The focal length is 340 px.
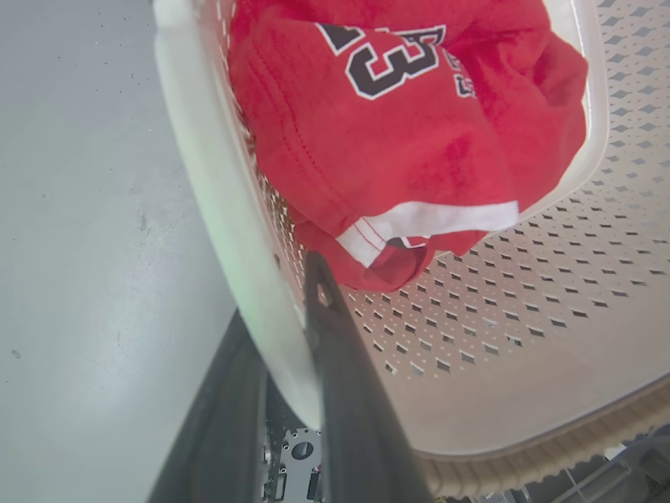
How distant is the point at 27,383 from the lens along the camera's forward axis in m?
0.305

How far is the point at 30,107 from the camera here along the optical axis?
239 mm

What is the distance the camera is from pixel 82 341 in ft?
0.968

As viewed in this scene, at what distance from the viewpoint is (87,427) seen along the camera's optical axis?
1.055 feet

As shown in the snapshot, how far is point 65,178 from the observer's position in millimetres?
254

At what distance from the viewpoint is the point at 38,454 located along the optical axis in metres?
0.323

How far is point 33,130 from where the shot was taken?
0.803 ft

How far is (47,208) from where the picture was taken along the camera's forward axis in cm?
26.1

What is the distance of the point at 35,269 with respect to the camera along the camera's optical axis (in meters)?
0.274

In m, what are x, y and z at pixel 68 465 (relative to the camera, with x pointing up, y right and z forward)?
(-0.229, -0.282, 0.332)

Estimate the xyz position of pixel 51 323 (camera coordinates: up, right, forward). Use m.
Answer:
(-0.067, -0.261, 0.289)

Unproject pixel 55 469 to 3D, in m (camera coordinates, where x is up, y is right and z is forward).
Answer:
(-0.234, -0.297, 0.331)

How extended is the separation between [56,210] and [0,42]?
5.34 inches
